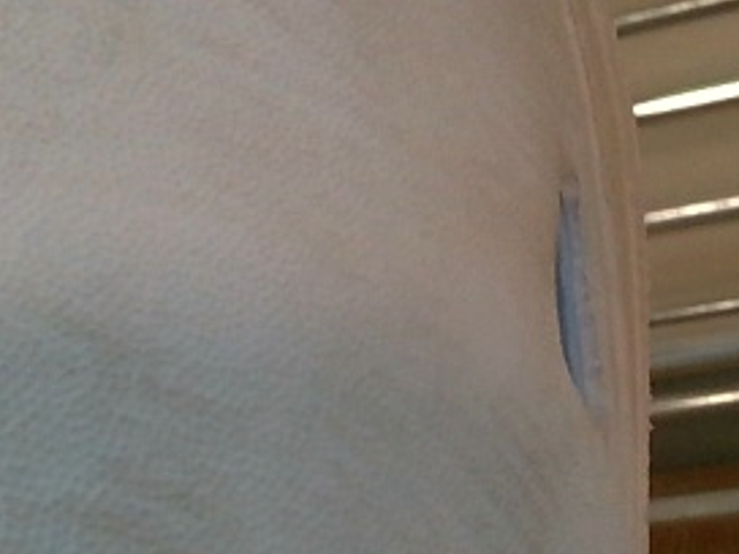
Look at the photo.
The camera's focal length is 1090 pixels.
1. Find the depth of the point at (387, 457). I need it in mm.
63 mm
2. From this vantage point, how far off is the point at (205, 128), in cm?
6.8 cm
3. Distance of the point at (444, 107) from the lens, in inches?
3.0 in
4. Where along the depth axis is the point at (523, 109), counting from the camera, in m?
0.083 m
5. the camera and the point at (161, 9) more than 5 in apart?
Nope
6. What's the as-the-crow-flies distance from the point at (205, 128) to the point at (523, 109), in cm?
2.6 cm
